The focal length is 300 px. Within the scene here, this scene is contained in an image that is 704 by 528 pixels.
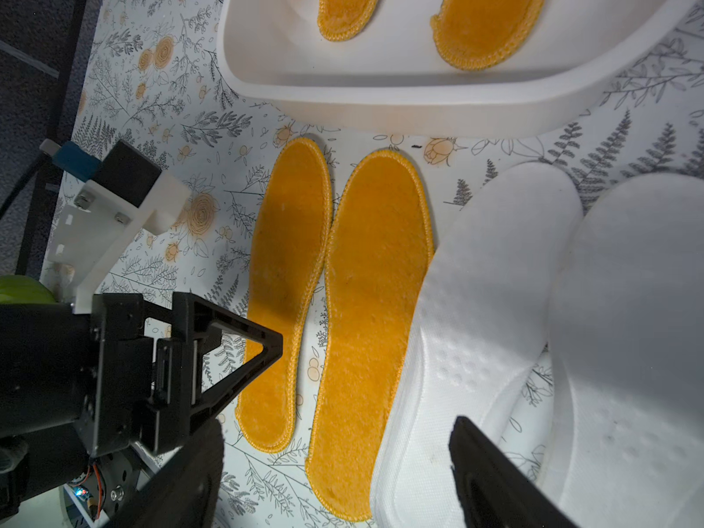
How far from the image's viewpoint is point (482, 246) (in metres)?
0.186

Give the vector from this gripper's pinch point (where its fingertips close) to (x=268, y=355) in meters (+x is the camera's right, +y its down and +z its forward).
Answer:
(-0.049, 0.004, 0.094)

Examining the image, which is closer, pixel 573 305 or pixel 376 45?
pixel 573 305

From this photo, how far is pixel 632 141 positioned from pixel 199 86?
376mm

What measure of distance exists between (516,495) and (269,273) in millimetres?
214

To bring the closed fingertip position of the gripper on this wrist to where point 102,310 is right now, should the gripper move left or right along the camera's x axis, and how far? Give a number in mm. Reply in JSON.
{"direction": "left", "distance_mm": 113}

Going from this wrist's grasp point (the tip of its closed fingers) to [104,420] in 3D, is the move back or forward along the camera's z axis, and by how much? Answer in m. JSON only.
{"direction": "forward", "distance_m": 0.030}

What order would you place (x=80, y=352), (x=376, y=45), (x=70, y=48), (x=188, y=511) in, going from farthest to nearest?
1. (x=70, y=48)
2. (x=376, y=45)
3. (x=80, y=352)
4. (x=188, y=511)

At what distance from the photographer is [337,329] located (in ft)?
0.708

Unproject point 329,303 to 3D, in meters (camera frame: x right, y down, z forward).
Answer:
(-0.017, 0.028, 0.222)

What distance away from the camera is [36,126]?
0.440 m

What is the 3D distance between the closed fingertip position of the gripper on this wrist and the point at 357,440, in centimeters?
12.6

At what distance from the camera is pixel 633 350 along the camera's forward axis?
0.495ft

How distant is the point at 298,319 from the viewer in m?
0.233

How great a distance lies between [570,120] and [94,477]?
53.0cm

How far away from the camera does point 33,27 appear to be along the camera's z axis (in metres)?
0.415

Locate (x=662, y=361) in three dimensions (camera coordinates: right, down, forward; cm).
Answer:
(14.4, 4.2, 14.6)

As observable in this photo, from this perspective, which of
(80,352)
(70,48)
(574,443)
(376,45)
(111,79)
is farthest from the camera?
(70,48)

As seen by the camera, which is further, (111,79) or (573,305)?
(111,79)

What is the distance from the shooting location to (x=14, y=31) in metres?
0.400

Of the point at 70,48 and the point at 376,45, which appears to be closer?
the point at 376,45

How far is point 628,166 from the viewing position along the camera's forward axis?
0.542ft

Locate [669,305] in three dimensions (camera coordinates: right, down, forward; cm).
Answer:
(14.9, 1.8, 14.8)

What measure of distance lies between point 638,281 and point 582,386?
0.055 metres

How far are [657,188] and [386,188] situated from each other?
139mm

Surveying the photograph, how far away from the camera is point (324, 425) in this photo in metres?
0.215

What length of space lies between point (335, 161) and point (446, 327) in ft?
0.474
